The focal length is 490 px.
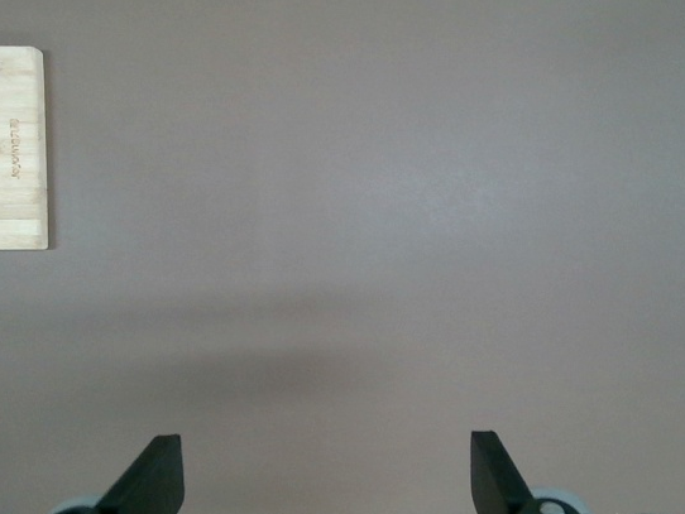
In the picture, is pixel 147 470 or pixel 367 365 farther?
pixel 367 365

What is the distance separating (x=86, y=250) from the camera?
608 millimetres

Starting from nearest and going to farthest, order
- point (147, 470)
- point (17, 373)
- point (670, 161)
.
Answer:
1. point (147, 470)
2. point (670, 161)
3. point (17, 373)

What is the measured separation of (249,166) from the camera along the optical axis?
596 millimetres

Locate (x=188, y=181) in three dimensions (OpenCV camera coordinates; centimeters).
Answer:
(-18.6, -9.2, 60.0)

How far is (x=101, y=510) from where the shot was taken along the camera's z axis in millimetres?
116

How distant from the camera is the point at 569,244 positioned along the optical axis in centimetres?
58.4

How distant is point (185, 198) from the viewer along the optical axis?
601 mm

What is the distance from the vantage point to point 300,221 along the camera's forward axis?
0.596m

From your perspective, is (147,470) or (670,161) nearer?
(147,470)

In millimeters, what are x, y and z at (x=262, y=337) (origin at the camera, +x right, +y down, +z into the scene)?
(-98, 99, 603)

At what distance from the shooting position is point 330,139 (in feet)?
1.939

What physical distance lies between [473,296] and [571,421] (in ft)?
0.656

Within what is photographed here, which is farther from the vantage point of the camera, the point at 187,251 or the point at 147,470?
the point at 187,251

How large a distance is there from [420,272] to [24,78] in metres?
0.524

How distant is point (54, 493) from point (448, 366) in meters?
0.519

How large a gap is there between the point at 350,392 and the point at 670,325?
40.2cm

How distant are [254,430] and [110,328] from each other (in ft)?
0.714

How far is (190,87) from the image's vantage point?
1.954ft

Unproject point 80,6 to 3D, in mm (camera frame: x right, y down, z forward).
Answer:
(-315, -301, 598)

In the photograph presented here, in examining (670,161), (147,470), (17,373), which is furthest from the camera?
(17,373)

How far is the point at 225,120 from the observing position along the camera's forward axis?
595 millimetres

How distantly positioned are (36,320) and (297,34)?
1.559 ft
